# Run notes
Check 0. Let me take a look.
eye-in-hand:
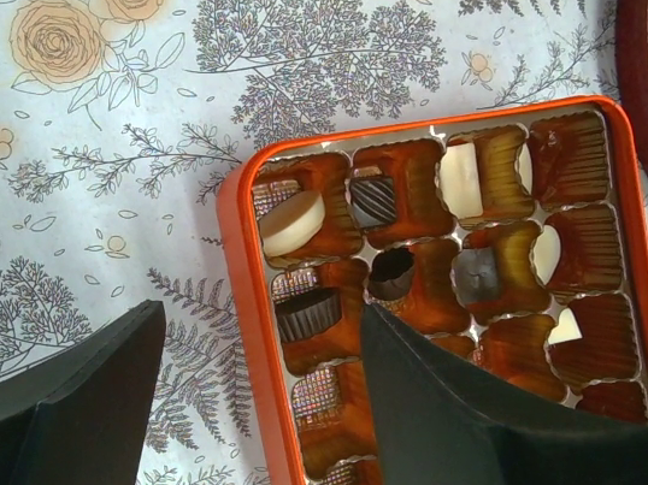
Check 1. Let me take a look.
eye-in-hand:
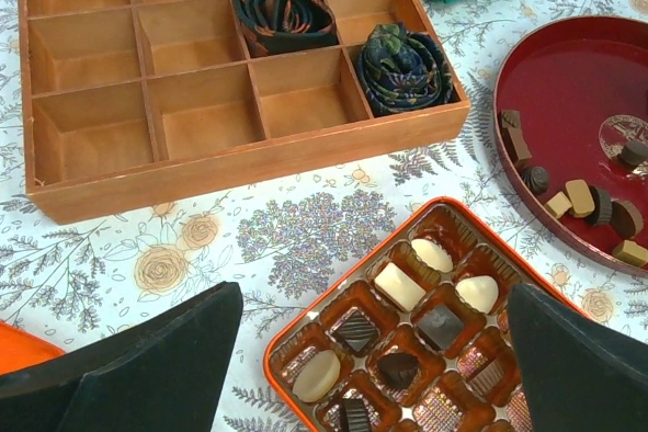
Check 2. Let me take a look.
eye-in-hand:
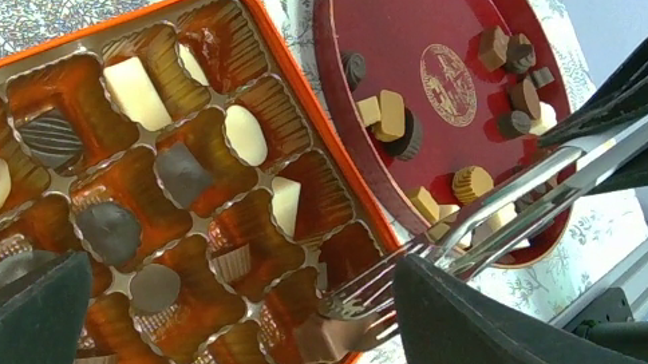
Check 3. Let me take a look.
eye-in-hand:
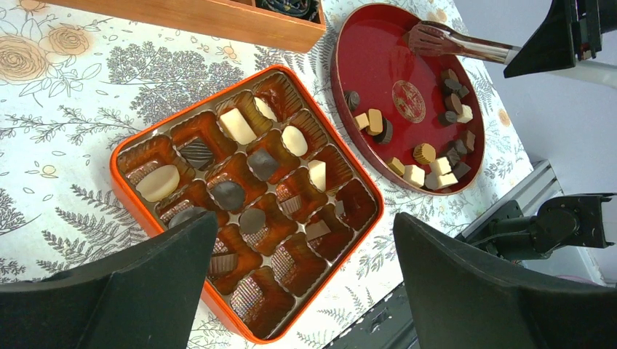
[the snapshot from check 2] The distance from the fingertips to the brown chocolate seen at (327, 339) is 4.3 inches.
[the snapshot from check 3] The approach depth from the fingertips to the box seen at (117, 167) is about 2.2 inches.
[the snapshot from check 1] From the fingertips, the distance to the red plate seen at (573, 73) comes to 17.5 inches.
